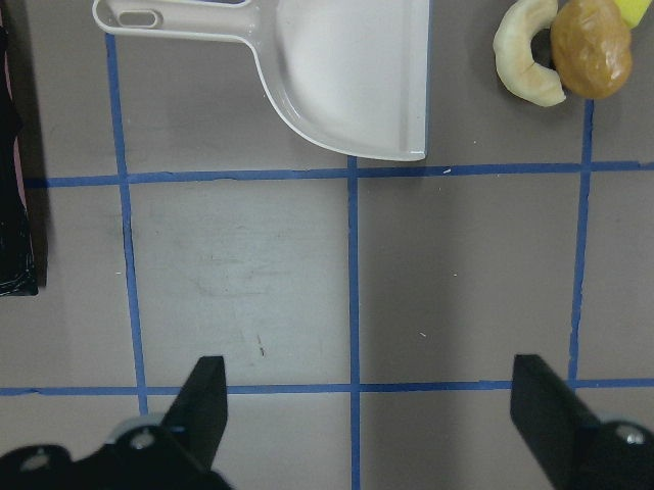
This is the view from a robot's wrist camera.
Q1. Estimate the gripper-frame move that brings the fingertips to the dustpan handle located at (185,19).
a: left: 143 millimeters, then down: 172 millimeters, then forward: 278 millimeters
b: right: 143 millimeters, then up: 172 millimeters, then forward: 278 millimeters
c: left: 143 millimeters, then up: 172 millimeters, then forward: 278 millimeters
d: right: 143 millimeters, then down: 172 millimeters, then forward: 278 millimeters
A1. c

